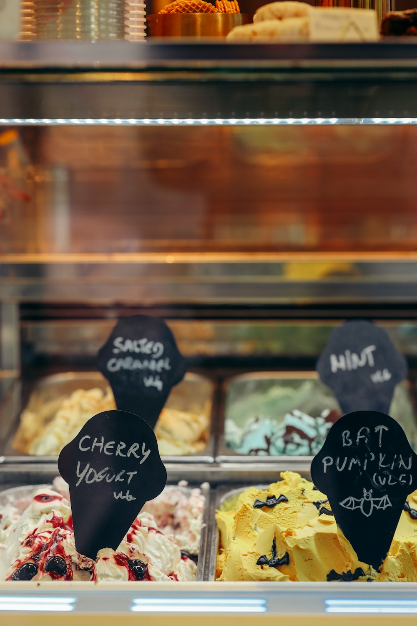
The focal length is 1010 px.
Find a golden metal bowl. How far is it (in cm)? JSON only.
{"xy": [195, 24], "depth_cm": 102.0}
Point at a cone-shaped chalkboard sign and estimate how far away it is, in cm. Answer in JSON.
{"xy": [111, 477], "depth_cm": 96.5}
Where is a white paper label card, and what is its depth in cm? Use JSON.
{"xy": [342, 24], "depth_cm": 93.8}
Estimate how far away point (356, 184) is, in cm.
149.7
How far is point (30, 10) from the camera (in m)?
0.974
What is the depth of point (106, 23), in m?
0.977
